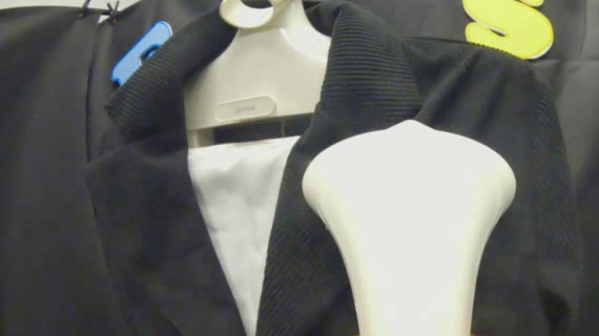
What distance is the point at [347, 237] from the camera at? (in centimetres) 12.7 cm
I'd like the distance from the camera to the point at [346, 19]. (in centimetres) 20.1 cm
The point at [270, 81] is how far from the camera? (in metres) 0.228 m
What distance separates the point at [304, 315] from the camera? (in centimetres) 17.6 cm
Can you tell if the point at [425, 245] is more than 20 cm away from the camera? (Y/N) N
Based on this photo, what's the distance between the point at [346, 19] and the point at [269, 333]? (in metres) 0.226 m
